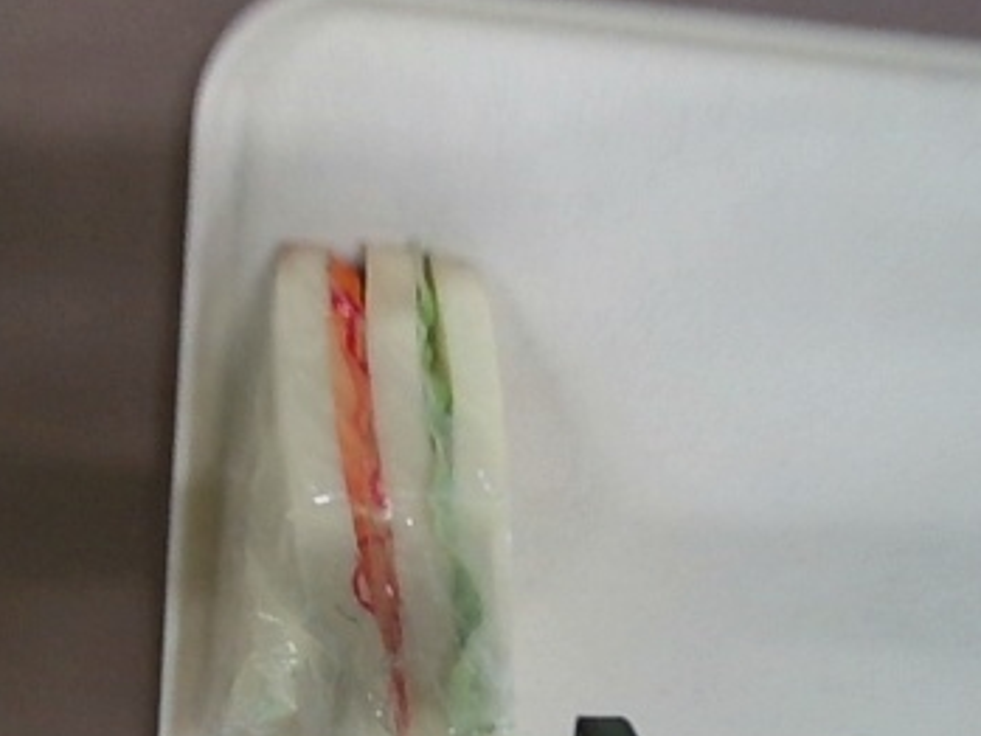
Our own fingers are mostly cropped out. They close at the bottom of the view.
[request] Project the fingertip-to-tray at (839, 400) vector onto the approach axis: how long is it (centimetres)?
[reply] 10.9 cm
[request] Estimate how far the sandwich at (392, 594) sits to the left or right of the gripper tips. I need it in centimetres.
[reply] Right: 2.2 cm
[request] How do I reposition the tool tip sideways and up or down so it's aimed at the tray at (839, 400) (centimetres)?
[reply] Right: 13.5 cm, then up: 3.0 cm
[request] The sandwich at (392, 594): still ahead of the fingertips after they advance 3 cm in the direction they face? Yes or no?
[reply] Yes
